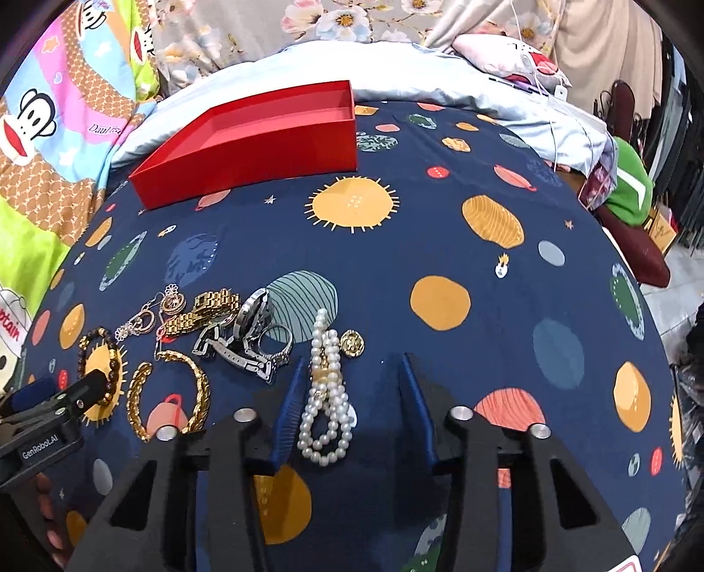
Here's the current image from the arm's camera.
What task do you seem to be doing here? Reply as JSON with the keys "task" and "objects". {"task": "picking up jewellery, perhaps to put it in the red box", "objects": ["pearl-like string of beads", "watches", "bracelets", "red box"]}
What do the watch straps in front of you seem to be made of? They seem to be made of metal.
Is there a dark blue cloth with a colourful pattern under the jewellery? Yes, the jewellery is lying on a dark blue cloth with a colourful pattern.
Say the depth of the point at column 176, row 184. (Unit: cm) It's about 21.5cm away.
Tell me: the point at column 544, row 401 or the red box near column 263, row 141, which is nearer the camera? Should be the point at column 544, row 401.
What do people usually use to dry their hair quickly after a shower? A hair dryer
